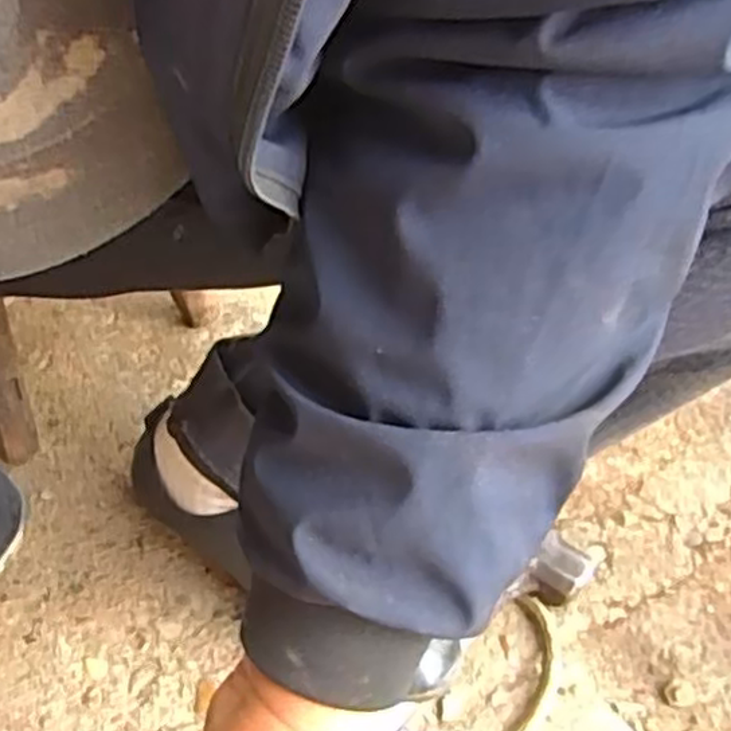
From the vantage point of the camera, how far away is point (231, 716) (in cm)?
29.9

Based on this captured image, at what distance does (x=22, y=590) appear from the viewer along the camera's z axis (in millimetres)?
541

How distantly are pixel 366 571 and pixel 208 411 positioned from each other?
237 millimetres

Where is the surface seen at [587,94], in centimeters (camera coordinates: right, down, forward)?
(5.3, -6.4, 25.0)

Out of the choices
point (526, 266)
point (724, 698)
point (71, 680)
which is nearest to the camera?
point (526, 266)

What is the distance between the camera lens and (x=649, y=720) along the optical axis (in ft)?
1.919

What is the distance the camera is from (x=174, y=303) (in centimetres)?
73.2

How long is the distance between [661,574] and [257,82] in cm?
55.8

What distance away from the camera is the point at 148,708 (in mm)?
505

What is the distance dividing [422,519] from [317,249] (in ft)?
0.293

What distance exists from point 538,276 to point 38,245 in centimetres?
16.2

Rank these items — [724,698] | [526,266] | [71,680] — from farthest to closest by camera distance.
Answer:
[724,698] → [71,680] → [526,266]

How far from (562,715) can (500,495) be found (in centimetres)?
35.8

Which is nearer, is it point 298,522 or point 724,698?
point 298,522

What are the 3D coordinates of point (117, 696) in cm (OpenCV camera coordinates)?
(-15.8, 21.1, 50.6)

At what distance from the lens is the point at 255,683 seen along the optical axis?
0.301m

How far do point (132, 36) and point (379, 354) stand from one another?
0.109 meters

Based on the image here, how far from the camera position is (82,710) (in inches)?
19.44

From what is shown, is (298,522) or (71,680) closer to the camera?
(298,522)

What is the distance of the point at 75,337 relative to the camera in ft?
2.293

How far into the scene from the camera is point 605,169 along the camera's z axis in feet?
0.818

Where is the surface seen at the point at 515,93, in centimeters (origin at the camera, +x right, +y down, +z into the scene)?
(3.5, -6.5, 25.2)
